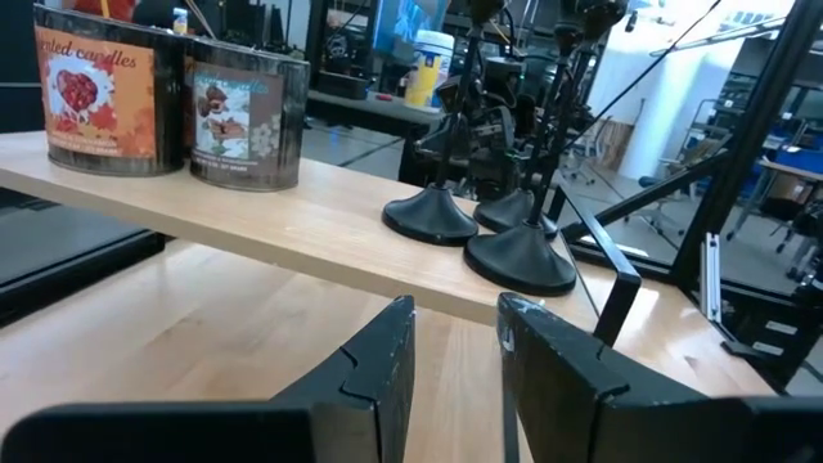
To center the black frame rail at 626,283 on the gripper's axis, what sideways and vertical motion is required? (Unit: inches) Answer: right: 3.3, down: 1.1
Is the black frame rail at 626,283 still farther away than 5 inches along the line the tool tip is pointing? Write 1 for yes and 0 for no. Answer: 0
